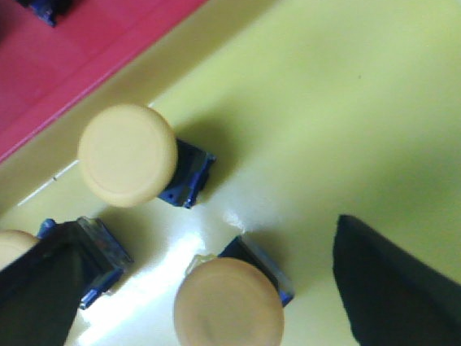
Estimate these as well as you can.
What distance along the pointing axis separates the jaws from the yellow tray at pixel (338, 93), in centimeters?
Close to 10.3 cm.
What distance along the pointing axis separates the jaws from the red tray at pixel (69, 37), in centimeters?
Close to 15.4 cm.
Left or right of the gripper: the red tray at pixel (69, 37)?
left
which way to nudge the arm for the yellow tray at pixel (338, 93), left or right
right
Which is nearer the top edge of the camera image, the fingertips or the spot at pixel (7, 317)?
The fingertips are closer to the top edge than the spot at pixel (7, 317).
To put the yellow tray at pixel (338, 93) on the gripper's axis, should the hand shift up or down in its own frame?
You'd move up.
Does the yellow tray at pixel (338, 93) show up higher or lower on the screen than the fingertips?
In the camera image, the yellow tray at pixel (338, 93) appears higher than the fingertips.
